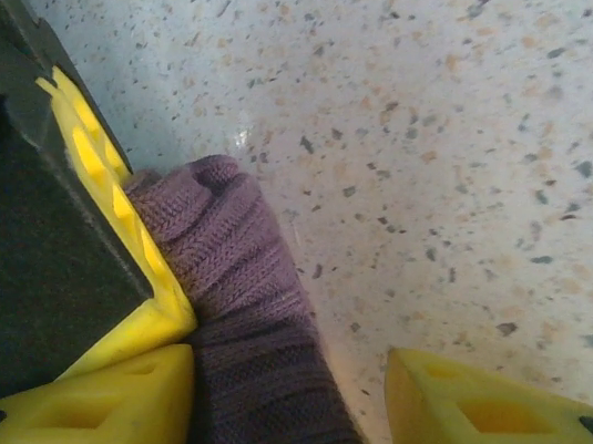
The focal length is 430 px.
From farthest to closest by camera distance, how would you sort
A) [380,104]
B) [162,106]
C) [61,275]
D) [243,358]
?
1. [162,106]
2. [380,104]
3. [243,358]
4. [61,275]

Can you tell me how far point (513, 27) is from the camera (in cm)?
9.0

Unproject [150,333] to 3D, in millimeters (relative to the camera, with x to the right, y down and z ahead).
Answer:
(-26, 20, 77)

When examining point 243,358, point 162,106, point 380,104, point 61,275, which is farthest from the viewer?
point 162,106

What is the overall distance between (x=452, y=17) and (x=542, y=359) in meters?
0.08

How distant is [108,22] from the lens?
163 millimetres

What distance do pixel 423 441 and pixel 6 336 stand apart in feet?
0.22

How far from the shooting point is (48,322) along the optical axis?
6.5cm

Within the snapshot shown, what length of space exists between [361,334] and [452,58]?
0.226 feet

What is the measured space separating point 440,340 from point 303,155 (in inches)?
2.26

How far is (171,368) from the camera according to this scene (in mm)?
79

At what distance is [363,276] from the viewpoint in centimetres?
10.9

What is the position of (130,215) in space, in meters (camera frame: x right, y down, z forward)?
(-0.029, -0.001, 0.074)

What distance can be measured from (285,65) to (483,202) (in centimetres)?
6.4

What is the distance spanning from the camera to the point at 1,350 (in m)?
0.06

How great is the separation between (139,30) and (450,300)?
0.454 feet

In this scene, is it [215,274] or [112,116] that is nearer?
[215,274]

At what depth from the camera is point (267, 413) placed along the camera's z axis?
0.08m

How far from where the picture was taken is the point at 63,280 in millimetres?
62

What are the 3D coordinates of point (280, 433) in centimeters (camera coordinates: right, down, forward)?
(-0.3, 3.8, 7.8)

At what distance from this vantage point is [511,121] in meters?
0.09

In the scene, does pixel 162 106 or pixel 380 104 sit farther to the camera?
pixel 162 106

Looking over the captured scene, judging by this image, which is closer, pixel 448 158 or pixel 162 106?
pixel 448 158
